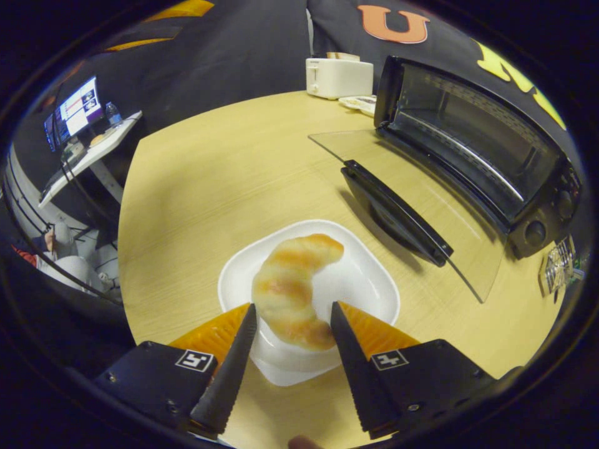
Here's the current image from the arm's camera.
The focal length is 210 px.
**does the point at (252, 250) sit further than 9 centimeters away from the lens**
Yes

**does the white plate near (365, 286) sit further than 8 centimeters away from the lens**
Yes

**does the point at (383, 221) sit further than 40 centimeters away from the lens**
No

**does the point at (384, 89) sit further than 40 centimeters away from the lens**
No

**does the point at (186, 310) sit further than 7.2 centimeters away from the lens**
Yes

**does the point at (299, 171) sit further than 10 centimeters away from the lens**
Yes

